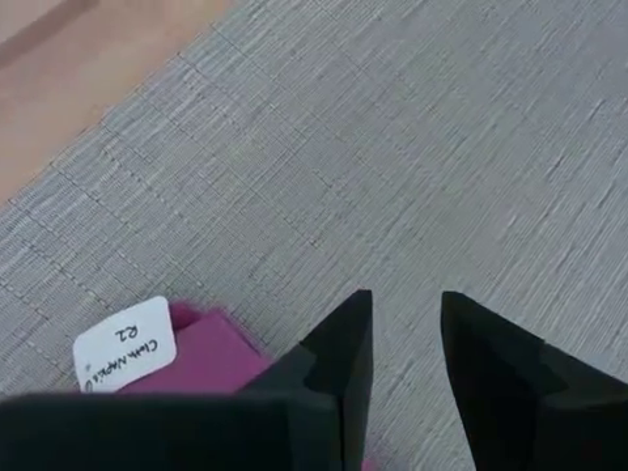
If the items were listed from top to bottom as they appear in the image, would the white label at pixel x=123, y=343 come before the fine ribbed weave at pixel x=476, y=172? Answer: no
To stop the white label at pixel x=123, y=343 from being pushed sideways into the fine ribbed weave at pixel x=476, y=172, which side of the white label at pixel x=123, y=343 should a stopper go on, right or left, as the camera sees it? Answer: right
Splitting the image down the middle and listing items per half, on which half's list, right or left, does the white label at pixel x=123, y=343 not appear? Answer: right
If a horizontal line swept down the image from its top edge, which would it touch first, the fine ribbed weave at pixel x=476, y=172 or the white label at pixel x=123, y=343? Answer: the fine ribbed weave
